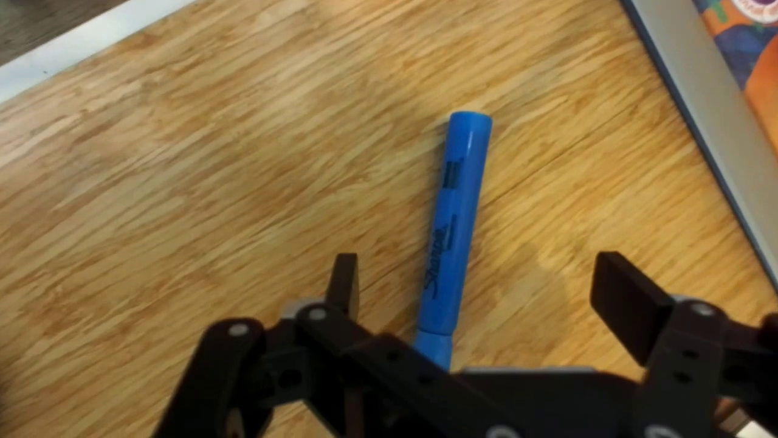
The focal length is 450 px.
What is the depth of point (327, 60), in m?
0.19
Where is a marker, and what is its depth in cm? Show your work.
Pixel: (454, 230)
Opposite edges: (430, 235), (470, 242)
Size in the image = sqrt((470 - 430)**2 + (242 - 235)**2) = 41 px
Physical size ~ 1.6 cm
Depth = focal length * physical size / size in the image = 450 * 1.6 / 41 = 17.6 cm
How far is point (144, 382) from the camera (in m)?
0.17
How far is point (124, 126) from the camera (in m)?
0.17
